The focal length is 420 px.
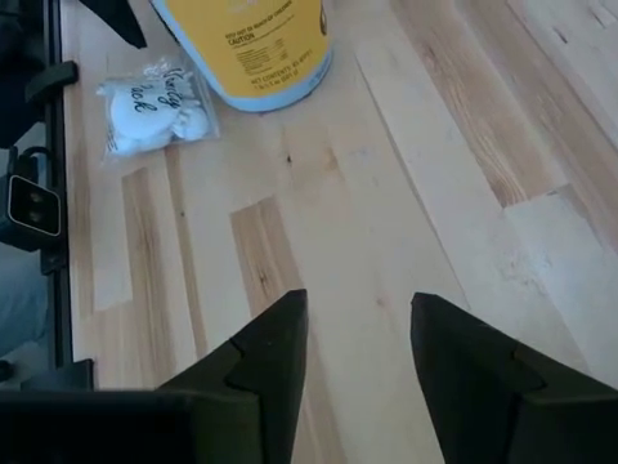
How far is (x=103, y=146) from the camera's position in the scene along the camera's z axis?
38.0 centimetres

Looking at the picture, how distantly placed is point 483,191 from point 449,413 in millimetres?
217

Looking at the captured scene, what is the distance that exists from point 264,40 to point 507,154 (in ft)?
0.584

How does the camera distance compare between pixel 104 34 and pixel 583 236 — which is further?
pixel 104 34

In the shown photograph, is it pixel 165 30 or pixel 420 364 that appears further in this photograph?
pixel 165 30

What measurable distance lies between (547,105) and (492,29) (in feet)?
0.260

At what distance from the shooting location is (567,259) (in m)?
0.240

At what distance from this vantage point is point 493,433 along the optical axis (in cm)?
6.4

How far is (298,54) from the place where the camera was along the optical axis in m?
0.300

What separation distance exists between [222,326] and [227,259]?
0.048m

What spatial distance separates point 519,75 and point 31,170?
1.289 feet

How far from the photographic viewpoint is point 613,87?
0.269 meters

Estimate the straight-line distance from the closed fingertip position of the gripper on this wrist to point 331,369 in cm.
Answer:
16.1

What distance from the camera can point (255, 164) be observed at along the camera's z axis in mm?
327

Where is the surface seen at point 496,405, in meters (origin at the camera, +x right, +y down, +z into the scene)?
(0.029, 0.027, 0.063)

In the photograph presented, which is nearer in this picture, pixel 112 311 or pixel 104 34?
pixel 112 311

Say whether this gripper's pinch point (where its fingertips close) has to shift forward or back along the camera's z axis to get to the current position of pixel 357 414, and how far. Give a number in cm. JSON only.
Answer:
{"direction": "forward", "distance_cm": 13.4}

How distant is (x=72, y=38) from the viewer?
0.453 metres

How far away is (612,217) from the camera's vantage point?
0.791 feet

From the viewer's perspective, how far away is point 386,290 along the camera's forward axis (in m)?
0.263

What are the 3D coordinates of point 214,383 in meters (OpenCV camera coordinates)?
(-0.014, 0.022, 0.061)

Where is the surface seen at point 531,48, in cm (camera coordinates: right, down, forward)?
(16.1, -13.3, 29.7)

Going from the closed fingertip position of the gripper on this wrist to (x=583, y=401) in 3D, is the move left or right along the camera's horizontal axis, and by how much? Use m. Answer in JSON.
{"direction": "right", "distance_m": 0.018}

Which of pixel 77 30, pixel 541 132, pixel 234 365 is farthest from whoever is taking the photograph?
pixel 77 30

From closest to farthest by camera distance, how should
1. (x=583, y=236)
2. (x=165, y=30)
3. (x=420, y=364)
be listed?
(x=420, y=364) < (x=583, y=236) < (x=165, y=30)

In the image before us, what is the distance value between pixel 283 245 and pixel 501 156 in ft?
0.520

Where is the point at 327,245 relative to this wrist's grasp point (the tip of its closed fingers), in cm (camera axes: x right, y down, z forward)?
(0.0, -1.0, 17.7)
